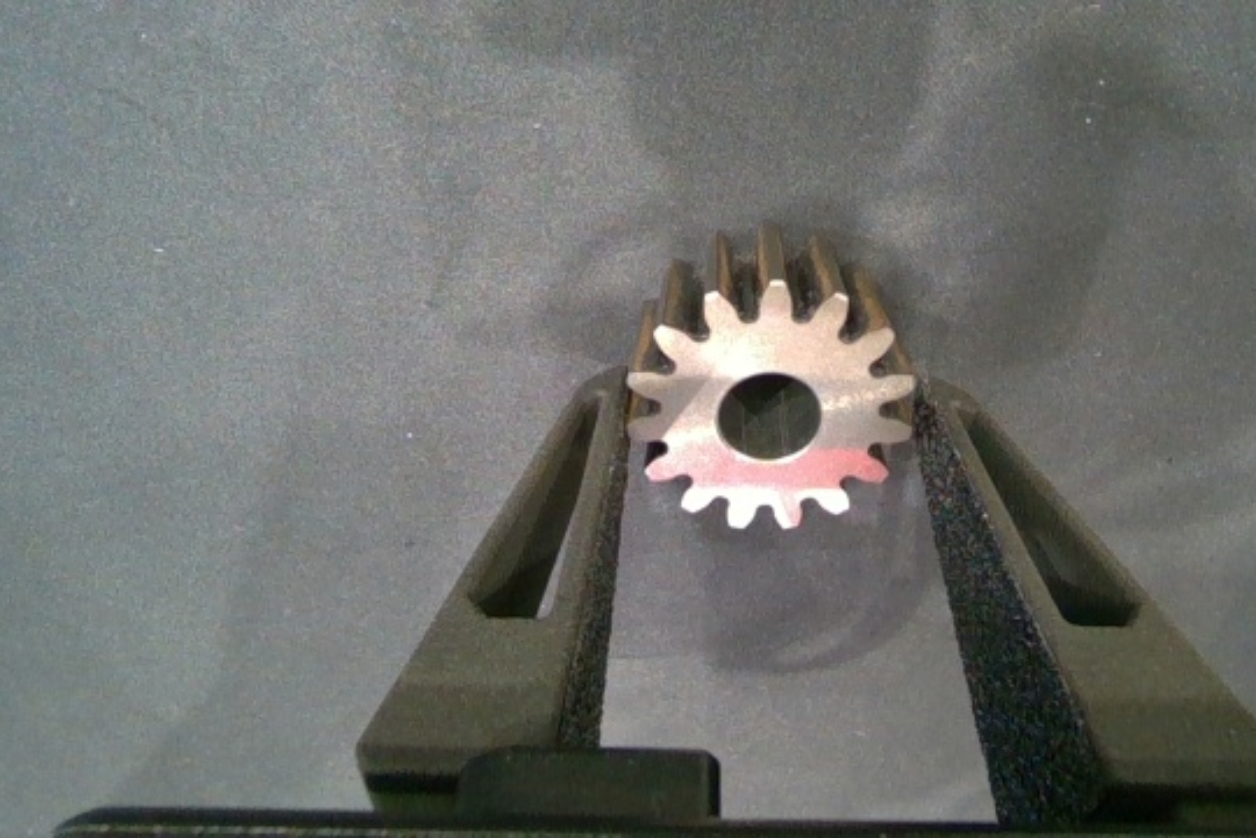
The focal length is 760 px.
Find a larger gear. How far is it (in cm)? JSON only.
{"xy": [773, 438], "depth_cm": 11.9}
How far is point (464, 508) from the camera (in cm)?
15.2
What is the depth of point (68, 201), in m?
0.119
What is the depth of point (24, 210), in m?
0.119
